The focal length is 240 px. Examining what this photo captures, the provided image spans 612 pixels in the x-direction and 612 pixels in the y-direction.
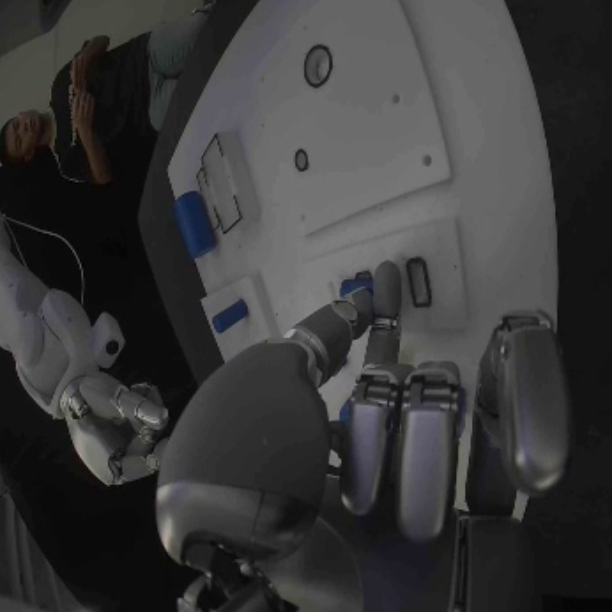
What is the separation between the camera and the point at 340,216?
0.149 meters

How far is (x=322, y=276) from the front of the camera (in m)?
0.176

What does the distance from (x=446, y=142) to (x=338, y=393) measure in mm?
182

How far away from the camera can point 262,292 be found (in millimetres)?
239

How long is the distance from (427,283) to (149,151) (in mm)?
1295

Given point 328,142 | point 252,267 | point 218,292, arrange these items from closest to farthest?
point 328,142, point 252,267, point 218,292

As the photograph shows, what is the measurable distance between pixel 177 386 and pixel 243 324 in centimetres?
105.1

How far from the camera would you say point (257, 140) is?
18.4cm

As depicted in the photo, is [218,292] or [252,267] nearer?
[252,267]

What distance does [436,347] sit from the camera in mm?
138

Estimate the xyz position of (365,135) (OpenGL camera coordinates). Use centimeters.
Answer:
(3.0, 7.6, -12.0)

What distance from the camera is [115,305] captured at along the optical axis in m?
0.916

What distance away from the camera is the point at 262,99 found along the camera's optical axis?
0.519ft

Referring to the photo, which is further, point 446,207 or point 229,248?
point 229,248

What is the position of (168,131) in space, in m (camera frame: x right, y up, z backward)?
(-0.200, 0.203, -0.294)

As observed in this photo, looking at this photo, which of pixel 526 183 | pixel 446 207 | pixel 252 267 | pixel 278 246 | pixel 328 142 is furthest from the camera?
pixel 252 267

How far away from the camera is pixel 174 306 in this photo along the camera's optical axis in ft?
1.679

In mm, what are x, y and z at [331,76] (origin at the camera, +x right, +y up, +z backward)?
(12, 108, -120)

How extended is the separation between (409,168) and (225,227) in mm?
170

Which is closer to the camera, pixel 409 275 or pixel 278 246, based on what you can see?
pixel 409 275

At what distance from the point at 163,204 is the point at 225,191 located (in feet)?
0.827

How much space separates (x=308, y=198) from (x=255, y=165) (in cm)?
6.7

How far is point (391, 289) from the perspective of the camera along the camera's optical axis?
4.77 inches
